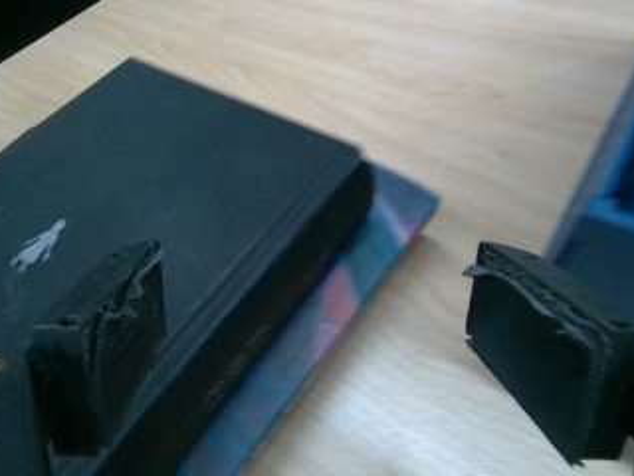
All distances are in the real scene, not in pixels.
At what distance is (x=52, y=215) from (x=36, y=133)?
0.056 m

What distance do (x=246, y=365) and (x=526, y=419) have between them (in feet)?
0.373

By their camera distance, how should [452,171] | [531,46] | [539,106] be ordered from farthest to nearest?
[531,46] → [539,106] → [452,171]

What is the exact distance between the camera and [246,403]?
0.157 metres

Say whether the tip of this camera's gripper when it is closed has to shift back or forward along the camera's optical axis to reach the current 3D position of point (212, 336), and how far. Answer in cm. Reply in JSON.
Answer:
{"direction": "forward", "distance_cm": 2.2}

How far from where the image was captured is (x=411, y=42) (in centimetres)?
33.6

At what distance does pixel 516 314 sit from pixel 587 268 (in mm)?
71

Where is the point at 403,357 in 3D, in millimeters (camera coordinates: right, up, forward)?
(38, -54, 196)

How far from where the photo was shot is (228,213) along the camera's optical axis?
0.160 meters

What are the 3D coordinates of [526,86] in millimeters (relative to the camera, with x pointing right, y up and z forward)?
(136, 100, 295)

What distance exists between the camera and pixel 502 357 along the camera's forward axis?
8.8cm

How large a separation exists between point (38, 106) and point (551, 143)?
1.247 feet

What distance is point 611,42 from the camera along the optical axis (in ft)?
1.031

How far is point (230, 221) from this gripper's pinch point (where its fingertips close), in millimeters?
57

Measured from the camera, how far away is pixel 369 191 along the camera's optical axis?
0.617ft

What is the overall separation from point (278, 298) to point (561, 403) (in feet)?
0.333

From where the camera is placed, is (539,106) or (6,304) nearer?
(6,304)

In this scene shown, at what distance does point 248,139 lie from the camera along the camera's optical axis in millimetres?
181

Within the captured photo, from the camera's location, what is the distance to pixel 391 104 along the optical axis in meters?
0.296

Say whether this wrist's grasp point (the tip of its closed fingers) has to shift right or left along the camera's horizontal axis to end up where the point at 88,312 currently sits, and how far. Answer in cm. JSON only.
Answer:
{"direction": "left", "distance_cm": 3.3}

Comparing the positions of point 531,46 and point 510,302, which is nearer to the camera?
point 510,302

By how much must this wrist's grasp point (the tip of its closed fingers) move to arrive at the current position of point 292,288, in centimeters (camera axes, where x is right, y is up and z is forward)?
(-0.8, -1.1, 5.3)

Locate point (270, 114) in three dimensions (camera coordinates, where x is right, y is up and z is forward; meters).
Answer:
(-0.021, 0.055, 0.188)

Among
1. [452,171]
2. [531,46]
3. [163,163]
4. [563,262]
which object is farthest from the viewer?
[531,46]

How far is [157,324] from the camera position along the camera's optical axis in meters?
0.085

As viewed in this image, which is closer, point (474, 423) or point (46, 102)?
point (474, 423)
